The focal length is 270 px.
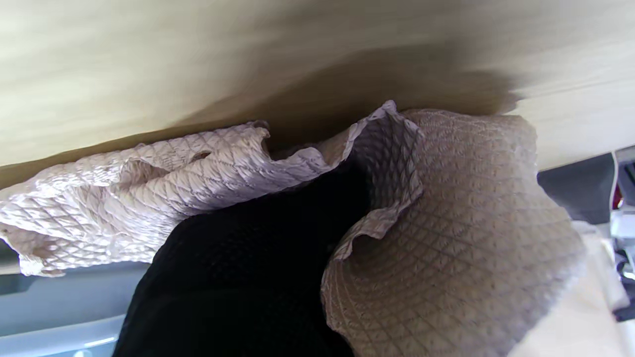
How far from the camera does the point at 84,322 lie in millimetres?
147

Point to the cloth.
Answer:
[446,223]

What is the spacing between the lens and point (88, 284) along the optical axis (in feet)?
0.529

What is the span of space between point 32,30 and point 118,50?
0.011m

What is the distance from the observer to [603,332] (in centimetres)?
42.0

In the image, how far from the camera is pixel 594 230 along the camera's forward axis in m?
0.438

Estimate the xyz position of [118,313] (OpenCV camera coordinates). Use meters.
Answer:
(-0.108, 0.074, 0.152)

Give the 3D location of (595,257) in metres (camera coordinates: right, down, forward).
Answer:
(0.473, 0.122, 0.439)

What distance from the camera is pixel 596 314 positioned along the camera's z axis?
42.6cm

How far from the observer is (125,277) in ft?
0.551

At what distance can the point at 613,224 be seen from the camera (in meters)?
0.445

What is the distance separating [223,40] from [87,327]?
17.2cm

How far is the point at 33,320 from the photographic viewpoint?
0.145 metres

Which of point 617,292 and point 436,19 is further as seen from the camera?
point 617,292
